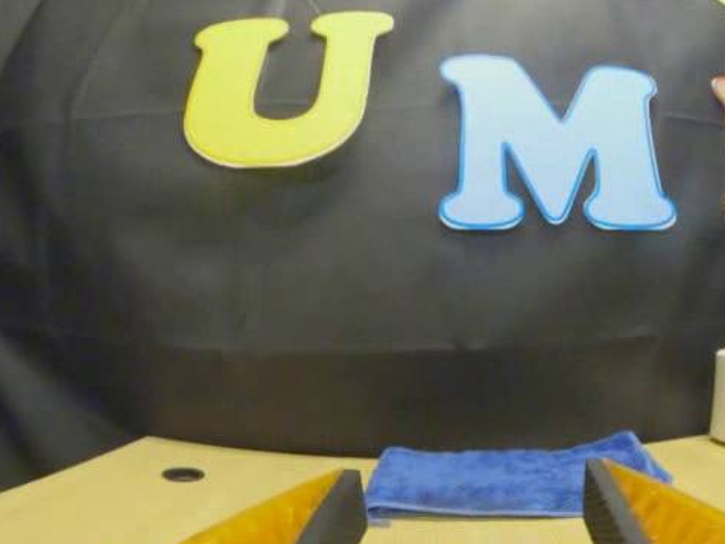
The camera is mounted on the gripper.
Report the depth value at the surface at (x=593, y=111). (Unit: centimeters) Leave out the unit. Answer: 71.4
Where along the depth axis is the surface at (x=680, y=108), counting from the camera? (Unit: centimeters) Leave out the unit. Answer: 70.4
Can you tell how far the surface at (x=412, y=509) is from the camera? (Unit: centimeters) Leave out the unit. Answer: 46.5
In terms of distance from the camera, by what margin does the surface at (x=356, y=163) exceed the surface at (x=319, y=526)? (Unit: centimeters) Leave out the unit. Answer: 62.3
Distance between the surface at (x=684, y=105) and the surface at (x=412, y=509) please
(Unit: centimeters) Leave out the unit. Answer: 87.7
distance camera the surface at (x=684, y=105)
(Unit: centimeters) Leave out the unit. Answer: 70.4
